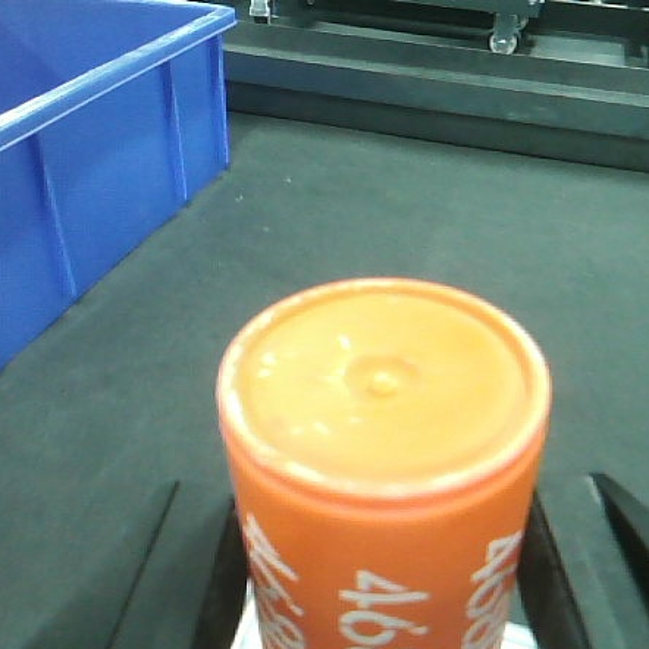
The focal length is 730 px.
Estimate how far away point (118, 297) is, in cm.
62.2
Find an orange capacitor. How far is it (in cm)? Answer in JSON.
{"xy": [383, 485], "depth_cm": 7.9}
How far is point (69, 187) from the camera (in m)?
0.565
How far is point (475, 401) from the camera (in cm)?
9.0
